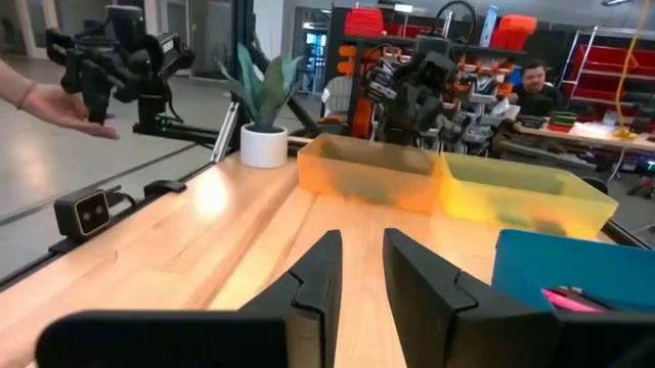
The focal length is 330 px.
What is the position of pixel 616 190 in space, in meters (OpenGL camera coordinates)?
(3.017, -0.050, -3.421)

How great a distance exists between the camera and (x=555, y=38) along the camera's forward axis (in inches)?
135.81

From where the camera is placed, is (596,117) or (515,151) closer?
(515,151)

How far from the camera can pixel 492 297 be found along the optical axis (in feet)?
0.202

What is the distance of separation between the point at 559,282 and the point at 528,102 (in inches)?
97.99

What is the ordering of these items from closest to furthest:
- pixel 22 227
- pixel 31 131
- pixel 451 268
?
pixel 451 268
pixel 22 227
pixel 31 131

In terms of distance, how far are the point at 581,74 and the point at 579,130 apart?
174.8 cm

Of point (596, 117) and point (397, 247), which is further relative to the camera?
point (596, 117)

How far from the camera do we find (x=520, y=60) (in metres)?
2.294

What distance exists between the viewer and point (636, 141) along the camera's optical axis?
207.9 centimetres

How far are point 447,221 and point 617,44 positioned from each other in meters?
4.277

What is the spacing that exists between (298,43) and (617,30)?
3540 millimetres

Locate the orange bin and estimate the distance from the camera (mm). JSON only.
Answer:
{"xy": [368, 174], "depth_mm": 555}

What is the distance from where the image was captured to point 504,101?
223.8cm

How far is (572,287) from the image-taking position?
0.381 m

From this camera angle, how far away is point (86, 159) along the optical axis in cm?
258.6

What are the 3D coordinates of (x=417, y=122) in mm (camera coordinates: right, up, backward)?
(144, 104, -537)

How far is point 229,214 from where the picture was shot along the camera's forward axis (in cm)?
47.6
